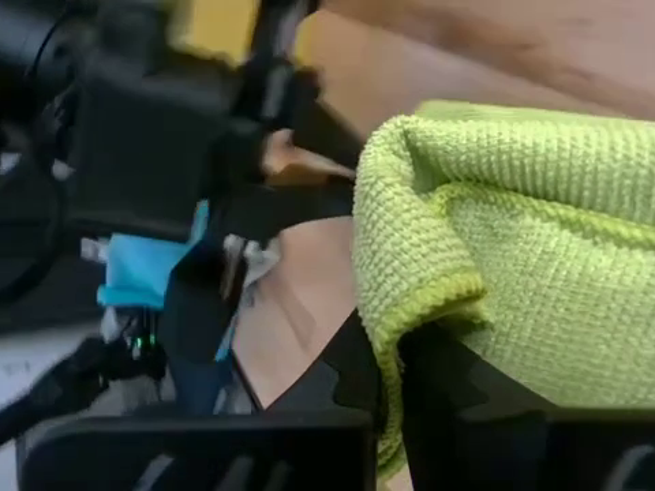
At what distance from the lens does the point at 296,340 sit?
1.080ft

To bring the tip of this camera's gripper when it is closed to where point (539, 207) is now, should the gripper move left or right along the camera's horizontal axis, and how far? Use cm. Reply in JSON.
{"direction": "right", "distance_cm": 3.4}

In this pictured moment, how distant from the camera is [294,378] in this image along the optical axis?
1.108 feet

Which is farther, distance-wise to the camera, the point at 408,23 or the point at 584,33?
the point at 408,23

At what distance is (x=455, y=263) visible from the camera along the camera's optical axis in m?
0.087

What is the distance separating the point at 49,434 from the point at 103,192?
101mm

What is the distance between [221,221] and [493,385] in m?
0.119

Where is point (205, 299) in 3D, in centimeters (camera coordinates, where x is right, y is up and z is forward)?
(-5.0, -2.2, 18.4)

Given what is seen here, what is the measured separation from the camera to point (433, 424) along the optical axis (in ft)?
0.222

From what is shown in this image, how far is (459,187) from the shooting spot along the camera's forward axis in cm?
10.9

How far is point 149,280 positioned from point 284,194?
22.8 centimetres

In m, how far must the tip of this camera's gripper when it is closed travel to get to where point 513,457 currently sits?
0.066

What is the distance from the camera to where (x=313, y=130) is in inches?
6.72

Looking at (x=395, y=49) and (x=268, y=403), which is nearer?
(x=395, y=49)

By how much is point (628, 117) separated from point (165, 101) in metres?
0.137

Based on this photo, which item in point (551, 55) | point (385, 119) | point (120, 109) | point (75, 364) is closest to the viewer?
point (120, 109)

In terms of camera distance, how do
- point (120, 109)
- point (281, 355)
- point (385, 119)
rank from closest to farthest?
point (120, 109), point (385, 119), point (281, 355)

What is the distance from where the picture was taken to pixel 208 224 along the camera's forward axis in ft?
0.532

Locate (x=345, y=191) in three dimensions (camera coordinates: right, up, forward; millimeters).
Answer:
(8, 22, 182)

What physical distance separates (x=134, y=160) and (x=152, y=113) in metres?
0.014

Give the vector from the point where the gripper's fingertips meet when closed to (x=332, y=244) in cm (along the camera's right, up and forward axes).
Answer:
(-1.2, 2.0, 16.7)

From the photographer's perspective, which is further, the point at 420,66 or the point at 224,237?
the point at 420,66

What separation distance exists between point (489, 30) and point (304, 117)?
8.0cm

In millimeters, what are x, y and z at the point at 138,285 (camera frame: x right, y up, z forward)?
(-150, -32, 357)

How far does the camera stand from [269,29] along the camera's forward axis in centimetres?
16.1

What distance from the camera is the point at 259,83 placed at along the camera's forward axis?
0.525 feet

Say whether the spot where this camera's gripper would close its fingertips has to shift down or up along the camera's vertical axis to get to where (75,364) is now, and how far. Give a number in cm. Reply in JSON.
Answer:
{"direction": "down", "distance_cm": 16.6}
